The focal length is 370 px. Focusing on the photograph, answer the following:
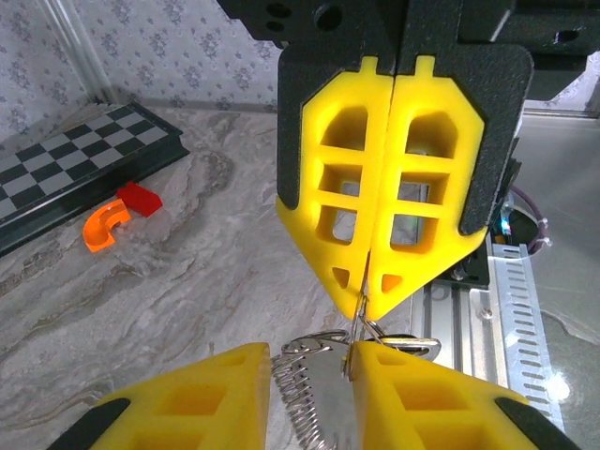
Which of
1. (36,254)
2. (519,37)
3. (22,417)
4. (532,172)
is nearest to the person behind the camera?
(519,37)

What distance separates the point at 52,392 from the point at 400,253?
0.416m

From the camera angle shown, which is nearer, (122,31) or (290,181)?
(290,181)

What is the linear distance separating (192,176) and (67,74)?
18.11 inches

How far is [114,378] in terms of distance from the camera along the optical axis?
365 mm

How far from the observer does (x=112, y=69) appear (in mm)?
820

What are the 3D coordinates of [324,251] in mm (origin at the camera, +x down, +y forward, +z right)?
(7, 95, 5)

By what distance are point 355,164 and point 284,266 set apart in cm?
36.9

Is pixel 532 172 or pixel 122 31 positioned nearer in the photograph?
pixel 532 172

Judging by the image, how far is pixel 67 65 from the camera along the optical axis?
78.1 centimetres

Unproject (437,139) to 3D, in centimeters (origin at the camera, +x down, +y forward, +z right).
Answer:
(-2.1, 8.9, 3.2)

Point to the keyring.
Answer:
(319, 340)

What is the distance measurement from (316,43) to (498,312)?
38.8 cm

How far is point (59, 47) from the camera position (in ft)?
2.489

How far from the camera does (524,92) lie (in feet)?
0.238

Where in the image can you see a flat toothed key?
[357, 324]

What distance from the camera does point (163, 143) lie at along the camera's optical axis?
0.595 metres

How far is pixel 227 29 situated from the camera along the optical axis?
0.693m

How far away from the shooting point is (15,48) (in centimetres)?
67.6
